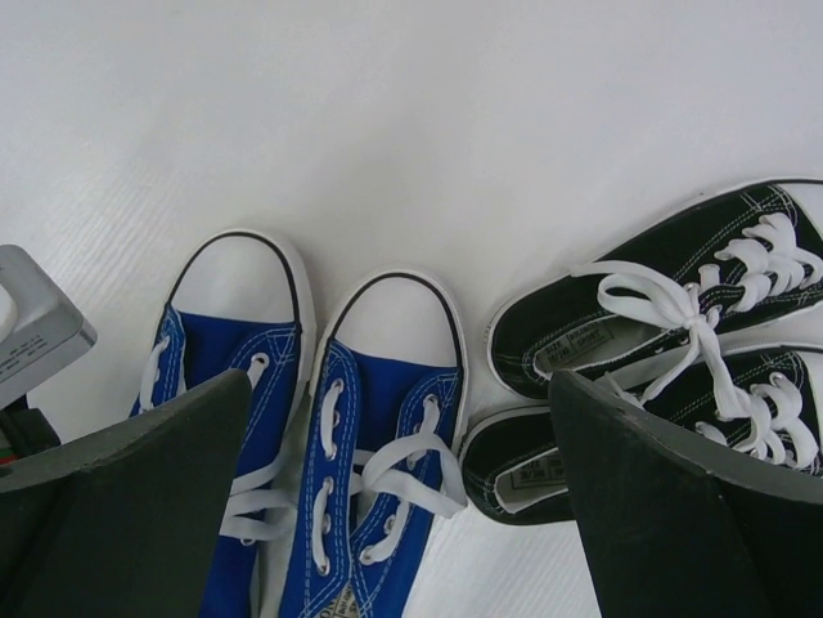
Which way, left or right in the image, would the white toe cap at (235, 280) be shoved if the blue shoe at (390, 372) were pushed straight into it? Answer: left
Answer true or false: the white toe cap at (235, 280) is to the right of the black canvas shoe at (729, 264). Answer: false
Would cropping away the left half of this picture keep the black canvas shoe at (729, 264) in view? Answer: yes
